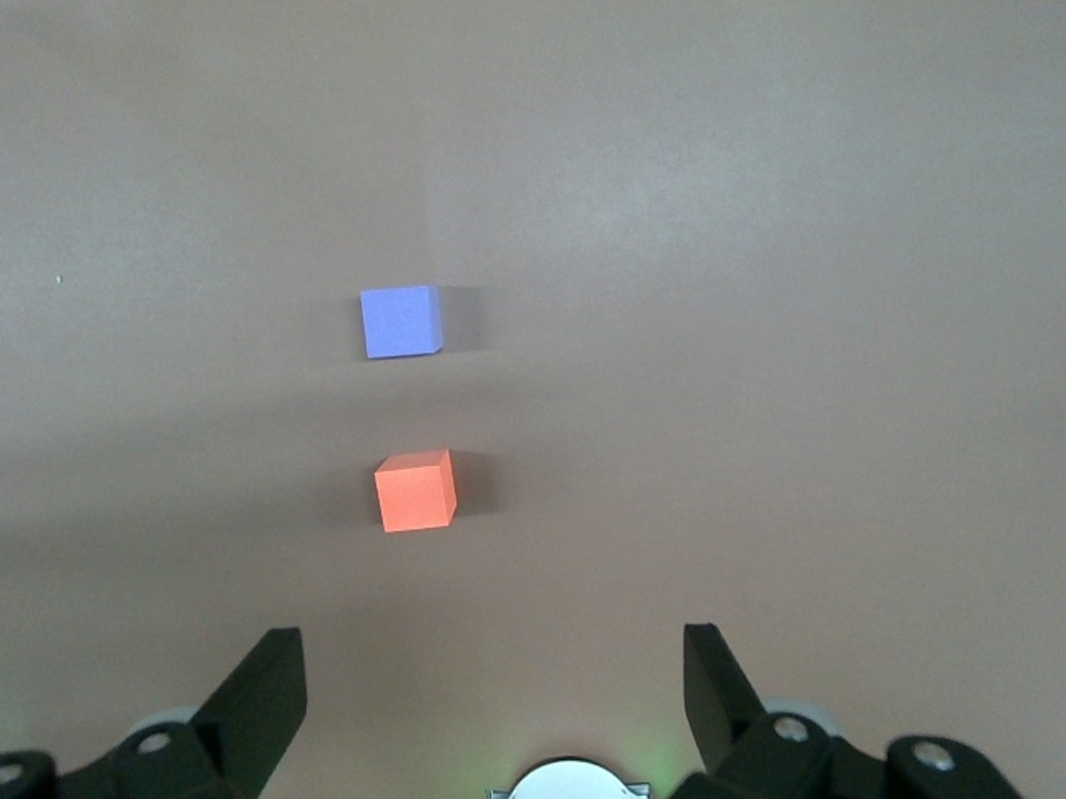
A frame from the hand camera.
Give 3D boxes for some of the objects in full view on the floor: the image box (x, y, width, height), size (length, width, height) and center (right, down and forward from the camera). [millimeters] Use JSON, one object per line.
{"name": "orange cube", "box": [375, 449, 81, 84], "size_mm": [71, 68, 58], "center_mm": [-109, 84, 636]}

